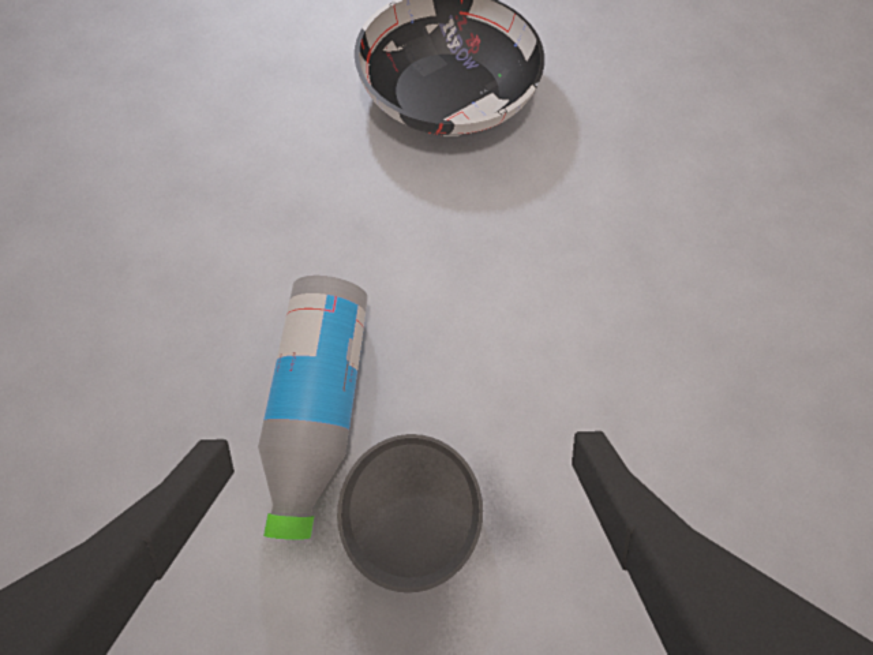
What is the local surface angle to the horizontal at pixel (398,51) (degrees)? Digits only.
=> 42
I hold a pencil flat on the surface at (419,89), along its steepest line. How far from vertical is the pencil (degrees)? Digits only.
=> 90
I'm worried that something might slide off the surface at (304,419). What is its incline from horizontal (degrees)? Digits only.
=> 12
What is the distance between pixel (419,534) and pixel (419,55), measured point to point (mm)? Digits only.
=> 480
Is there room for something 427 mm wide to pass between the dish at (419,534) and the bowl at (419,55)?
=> No.
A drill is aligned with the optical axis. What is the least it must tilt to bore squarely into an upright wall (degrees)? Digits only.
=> 69
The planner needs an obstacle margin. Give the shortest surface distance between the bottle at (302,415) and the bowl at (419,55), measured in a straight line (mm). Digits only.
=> 171
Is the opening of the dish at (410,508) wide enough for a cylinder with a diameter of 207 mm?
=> No.
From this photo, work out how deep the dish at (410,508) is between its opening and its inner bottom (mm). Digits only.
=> 19
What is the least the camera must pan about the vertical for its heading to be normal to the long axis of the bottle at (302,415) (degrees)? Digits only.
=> 86
